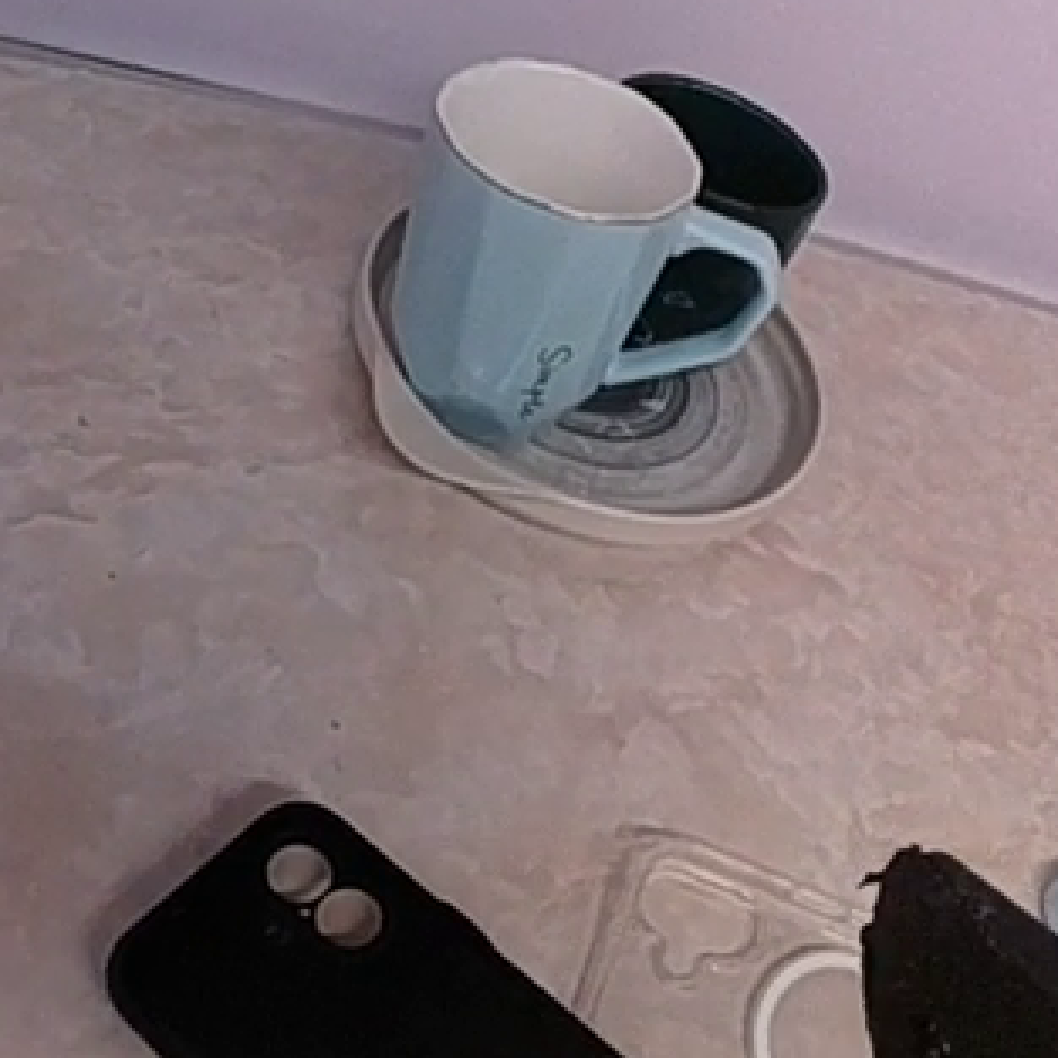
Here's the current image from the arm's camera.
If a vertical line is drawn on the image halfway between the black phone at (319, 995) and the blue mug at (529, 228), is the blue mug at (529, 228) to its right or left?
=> Right
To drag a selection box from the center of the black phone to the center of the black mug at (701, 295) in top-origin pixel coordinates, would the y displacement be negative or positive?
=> Negative
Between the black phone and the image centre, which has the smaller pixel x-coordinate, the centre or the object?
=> The object
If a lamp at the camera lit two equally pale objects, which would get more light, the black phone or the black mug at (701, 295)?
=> The black phone
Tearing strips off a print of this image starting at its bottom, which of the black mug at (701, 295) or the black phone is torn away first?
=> The black phone
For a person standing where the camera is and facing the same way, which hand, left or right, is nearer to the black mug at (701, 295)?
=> Right
